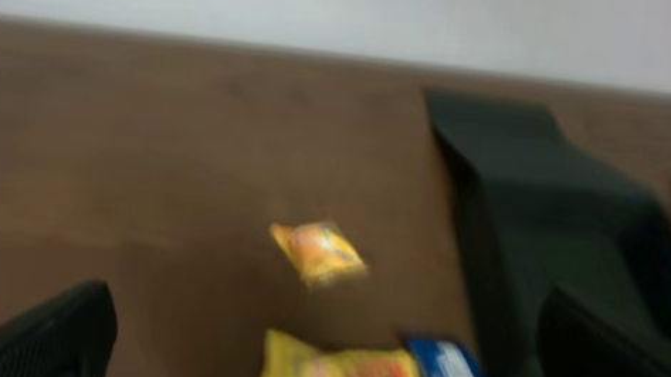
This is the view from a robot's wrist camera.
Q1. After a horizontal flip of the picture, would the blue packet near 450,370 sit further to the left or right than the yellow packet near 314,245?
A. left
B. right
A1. A

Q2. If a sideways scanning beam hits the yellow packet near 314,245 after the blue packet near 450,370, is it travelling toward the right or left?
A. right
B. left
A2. B

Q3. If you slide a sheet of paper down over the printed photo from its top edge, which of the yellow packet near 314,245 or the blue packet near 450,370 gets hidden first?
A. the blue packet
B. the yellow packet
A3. B

